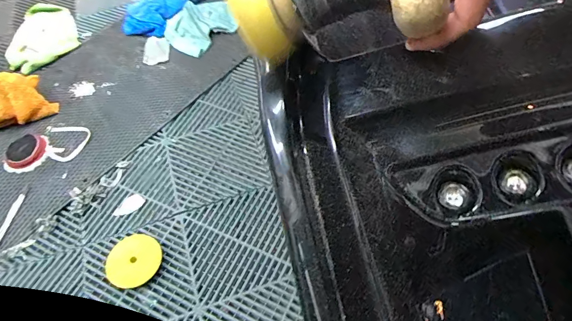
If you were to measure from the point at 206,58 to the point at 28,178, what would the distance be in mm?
503

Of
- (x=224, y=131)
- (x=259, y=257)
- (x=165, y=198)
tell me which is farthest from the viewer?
(x=224, y=131)

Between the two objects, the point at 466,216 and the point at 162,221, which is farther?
the point at 162,221

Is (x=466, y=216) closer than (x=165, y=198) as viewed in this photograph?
Yes

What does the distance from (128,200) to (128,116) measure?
234 mm

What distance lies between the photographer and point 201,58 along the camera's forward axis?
1003mm

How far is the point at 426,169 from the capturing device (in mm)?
308

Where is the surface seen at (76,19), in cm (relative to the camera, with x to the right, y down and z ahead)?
(-63.0, -42.3, 112.3)

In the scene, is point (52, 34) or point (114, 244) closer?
point (114, 244)

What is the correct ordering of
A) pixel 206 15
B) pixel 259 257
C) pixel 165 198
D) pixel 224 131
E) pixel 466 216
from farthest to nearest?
1. pixel 206 15
2. pixel 224 131
3. pixel 165 198
4. pixel 259 257
5. pixel 466 216

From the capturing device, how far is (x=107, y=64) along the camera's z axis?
3.338 ft

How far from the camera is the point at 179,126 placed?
893 millimetres

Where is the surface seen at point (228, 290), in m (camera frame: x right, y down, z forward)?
(-0.104, 0.235, 0.675)

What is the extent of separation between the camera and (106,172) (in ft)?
2.690

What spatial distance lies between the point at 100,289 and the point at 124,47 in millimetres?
668

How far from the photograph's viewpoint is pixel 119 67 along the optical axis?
1.013m

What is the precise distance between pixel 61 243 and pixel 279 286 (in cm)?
44.8

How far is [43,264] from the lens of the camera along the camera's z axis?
2.384 ft

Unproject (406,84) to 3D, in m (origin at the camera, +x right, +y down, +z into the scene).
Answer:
(0.096, -0.061, 0.298)

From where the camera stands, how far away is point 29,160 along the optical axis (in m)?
0.829

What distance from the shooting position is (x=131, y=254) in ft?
2.311

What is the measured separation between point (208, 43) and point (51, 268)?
655 mm

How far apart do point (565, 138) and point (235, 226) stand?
57.4cm
